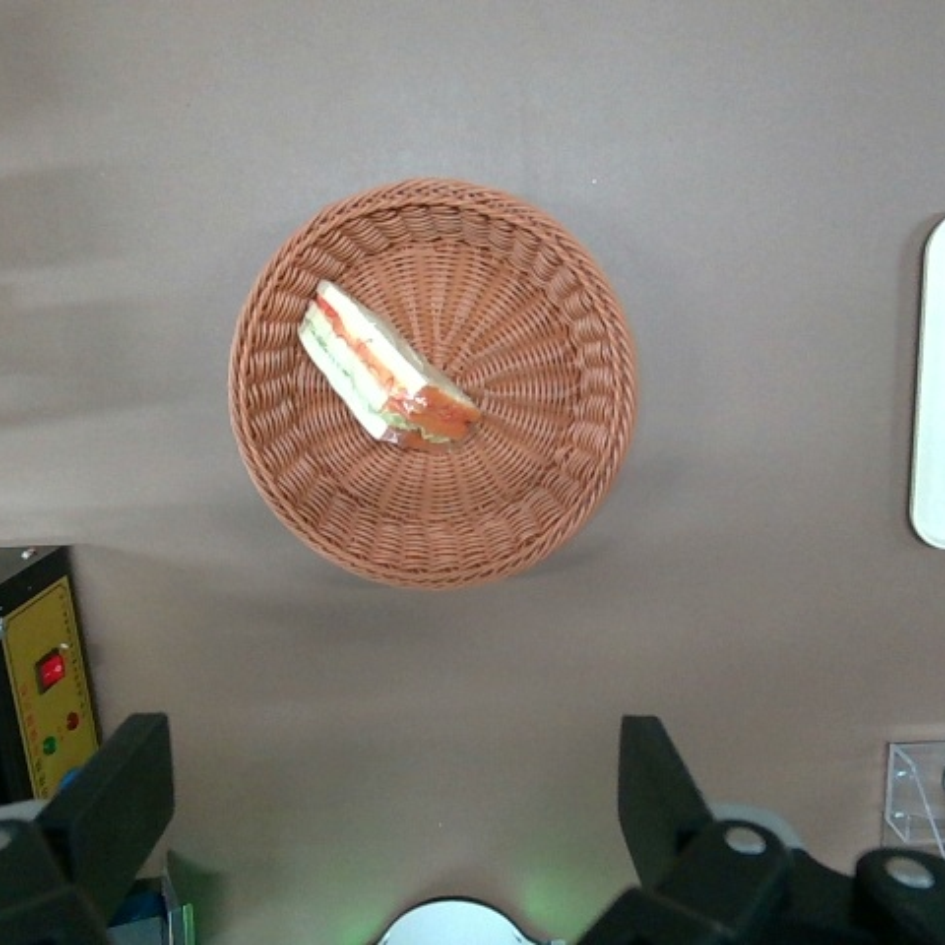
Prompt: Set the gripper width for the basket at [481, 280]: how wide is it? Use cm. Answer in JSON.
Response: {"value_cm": 29.1}

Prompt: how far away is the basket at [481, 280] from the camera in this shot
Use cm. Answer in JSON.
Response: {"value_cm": 56.9}

